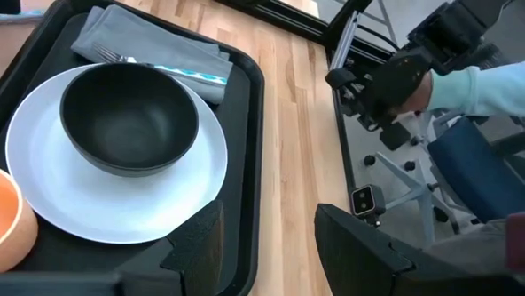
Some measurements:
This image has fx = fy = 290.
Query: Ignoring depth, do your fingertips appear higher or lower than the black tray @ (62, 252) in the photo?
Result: higher
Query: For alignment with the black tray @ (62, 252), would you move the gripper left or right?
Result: left
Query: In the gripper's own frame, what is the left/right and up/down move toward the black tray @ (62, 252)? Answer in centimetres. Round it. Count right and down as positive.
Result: (-21, 14)
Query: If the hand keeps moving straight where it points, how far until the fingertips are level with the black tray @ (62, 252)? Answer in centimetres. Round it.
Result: 16
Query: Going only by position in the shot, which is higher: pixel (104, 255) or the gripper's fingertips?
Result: the gripper's fingertips
